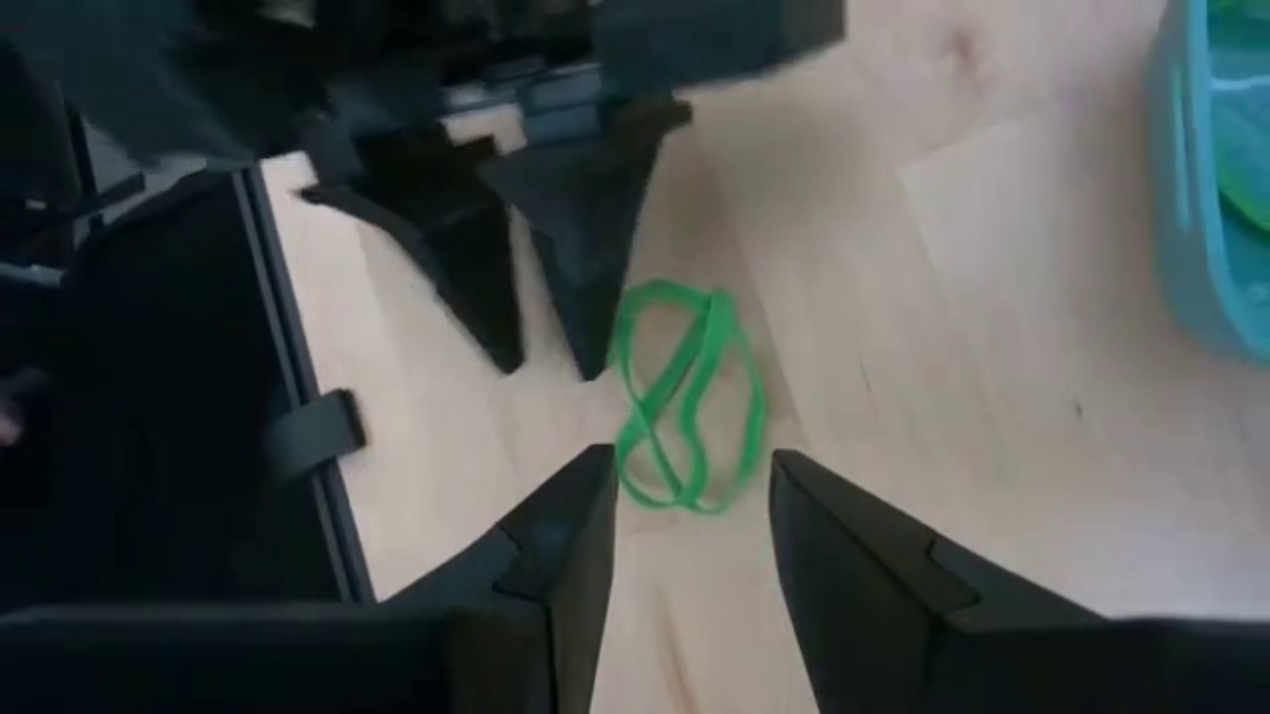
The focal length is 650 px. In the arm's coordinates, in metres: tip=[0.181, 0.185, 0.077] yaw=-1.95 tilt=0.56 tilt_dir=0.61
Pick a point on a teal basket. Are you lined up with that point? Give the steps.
Teal basket: pixel (1215, 250)
Spot straight below the gripper: (816, 409)
Gap right in the image ≈ 0.074 m
Gap up in the image ≈ 0.037 m
Image right, in the arm's axes = (cos(yaw), sin(yaw)) = (cos(-1.95), sin(-1.95)) = (-0.370, -0.929)
Image up, in the arm's axes = (-sin(yaw), cos(yaw)) = (0.929, -0.370)
Move = gap right * image right + gap up * image up = 0.074 * (-0.370, -0.929) + 0.037 * (0.929, -0.370) = (0.007, -0.082) m
Target = tip + move = (0.181, 0.185) + (0.007, -0.082) = (0.188, 0.103) m
Length of the move = sqrt(0.007^2 + (-0.082)^2) = 0.082 m
Lined up (within 0.02 m)? 0.082 >= 0.02, so no
